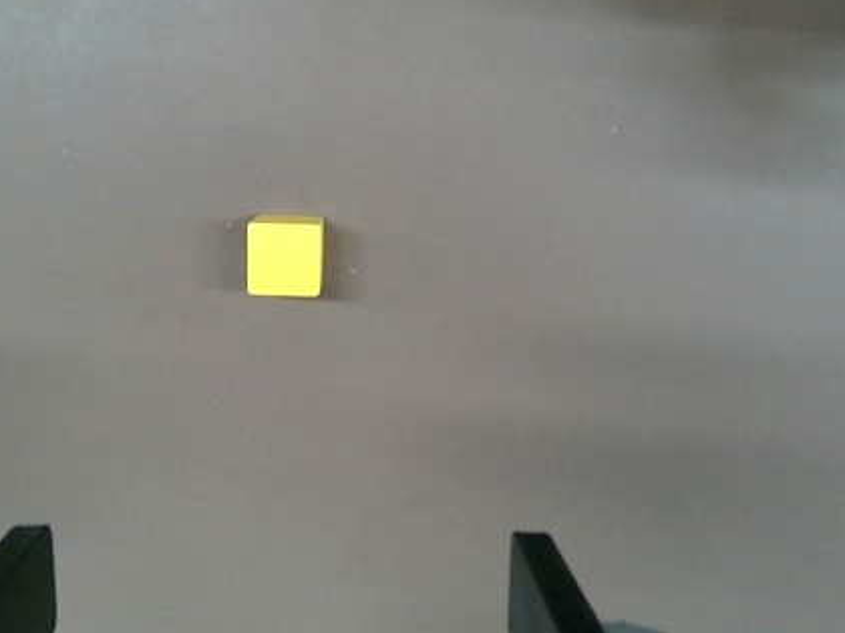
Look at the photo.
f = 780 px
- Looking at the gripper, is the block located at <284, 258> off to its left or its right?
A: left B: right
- A
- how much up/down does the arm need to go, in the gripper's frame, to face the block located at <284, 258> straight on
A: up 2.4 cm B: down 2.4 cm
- A
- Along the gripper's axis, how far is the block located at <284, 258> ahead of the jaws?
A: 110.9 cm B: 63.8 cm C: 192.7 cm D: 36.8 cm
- D
